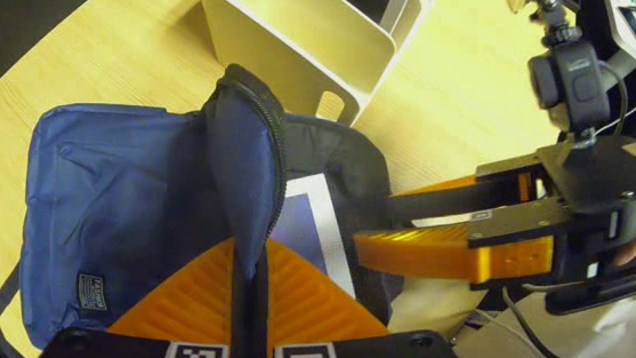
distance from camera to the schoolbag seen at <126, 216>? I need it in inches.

12.3 in

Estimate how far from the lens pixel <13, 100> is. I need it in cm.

38.8 cm

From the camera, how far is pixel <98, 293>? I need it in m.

0.284 m

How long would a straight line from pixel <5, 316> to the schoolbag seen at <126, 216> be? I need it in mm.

293 mm

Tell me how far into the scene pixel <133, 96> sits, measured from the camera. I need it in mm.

429 mm

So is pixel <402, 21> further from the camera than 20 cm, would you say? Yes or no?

Yes

